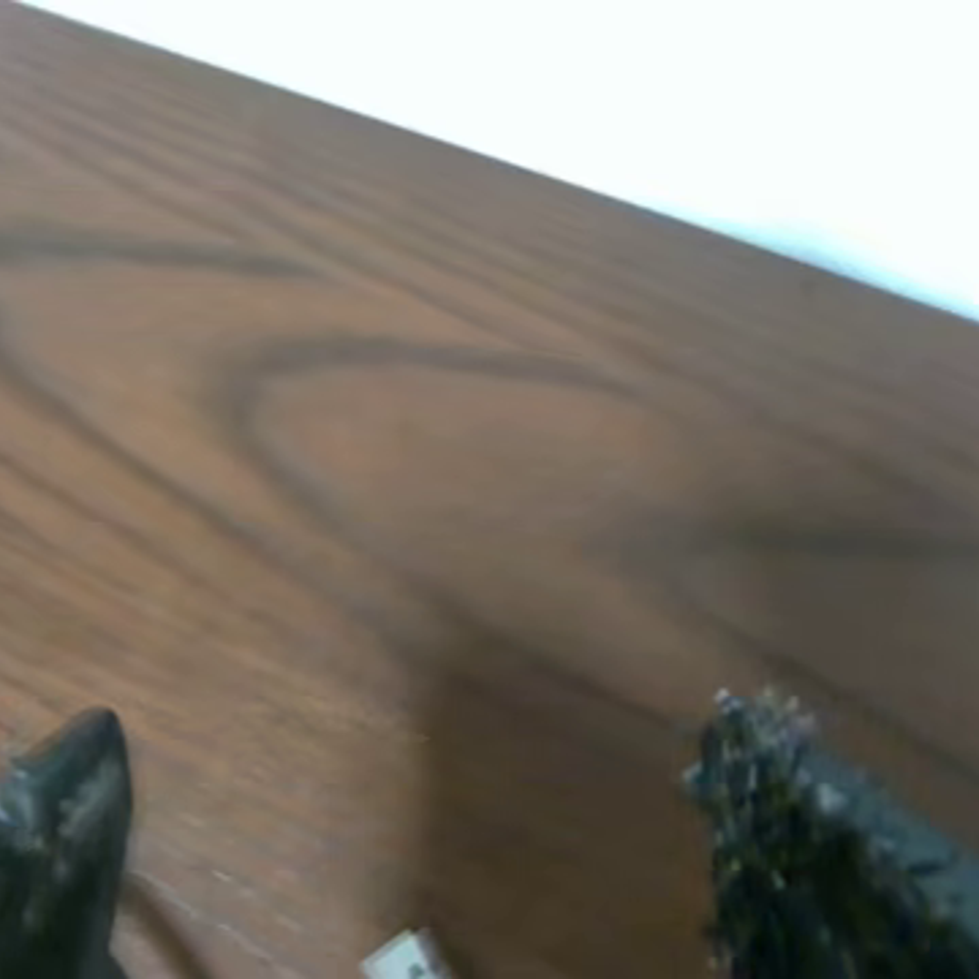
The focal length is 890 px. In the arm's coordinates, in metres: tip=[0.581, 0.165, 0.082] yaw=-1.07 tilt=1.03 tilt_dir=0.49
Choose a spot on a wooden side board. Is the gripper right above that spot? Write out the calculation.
Wooden side board: at (101, 384)
Spot straight below the gripper: (394, 919)
Error right in the picture ≈ -0.073 m
Error up in the picture ≈ 0.117 m
Picture right, in the arm's axes = (cos(yaw), sin(yaw)) = (cos(-1.07), sin(-1.07)) = (0.480, -0.877)
Picture up, in the arm's axes = (-sin(yaw), cos(yaw)) = (0.877, 0.480)
Move = error right · picture right + error up · picture up = -0.073 · (0.480, -0.877) + 0.117 · (0.877, 0.480) = (0.068, 0.120) m
Target = tip + move = (0.581, 0.165) + (0.068, 0.120) = (0.649, 0.285) m
Distance to move = √(0.068² + 0.120²) = 0.138 m
Lined up (within 0.02 m)? 0.138 ≥ 0.02, so no
